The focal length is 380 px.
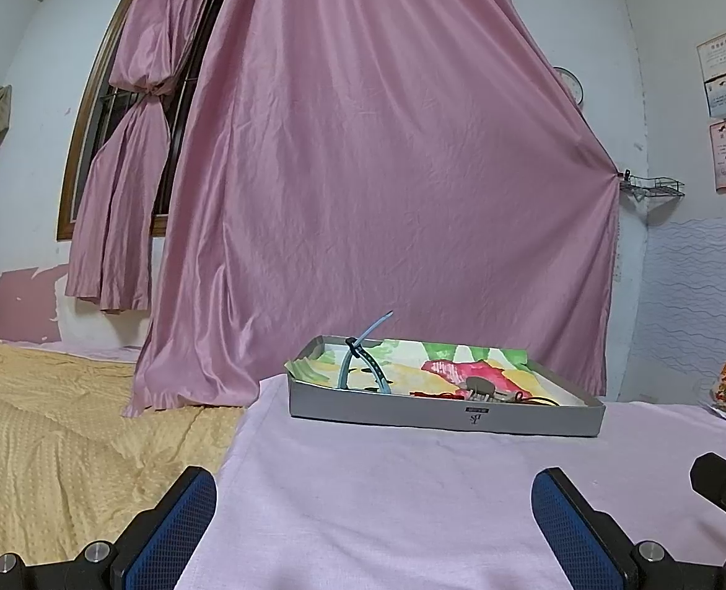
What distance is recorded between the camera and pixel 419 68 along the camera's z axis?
116.0 centimetres

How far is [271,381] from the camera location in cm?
45.0

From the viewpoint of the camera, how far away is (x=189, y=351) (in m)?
0.982

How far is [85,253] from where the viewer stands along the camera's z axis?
1.284 m

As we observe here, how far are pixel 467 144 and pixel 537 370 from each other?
0.912 meters

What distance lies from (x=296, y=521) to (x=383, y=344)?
0.407 metres

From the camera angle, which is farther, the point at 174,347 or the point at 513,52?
the point at 513,52

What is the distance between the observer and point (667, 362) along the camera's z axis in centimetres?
110.6

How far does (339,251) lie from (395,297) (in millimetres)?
224

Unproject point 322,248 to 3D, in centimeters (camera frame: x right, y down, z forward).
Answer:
(-12.3, -14.2, 115.8)

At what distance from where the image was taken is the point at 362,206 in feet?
3.860

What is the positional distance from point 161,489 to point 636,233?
1790 mm

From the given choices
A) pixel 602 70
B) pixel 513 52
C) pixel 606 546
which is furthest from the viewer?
pixel 602 70

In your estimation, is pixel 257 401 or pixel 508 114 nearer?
pixel 257 401

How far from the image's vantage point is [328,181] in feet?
3.815

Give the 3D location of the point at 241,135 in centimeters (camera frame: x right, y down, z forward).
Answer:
(-37.8, -51.7, 109.4)

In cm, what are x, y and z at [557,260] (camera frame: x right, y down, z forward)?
(67.2, -14.2, 121.0)

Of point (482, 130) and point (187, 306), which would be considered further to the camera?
point (482, 130)

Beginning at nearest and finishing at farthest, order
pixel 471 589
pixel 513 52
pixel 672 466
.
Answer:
pixel 471 589
pixel 672 466
pixel 513 52

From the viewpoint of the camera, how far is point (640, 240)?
1.305m

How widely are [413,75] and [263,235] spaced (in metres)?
0.754

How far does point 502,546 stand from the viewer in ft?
0.586

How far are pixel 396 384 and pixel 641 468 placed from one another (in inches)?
12.25
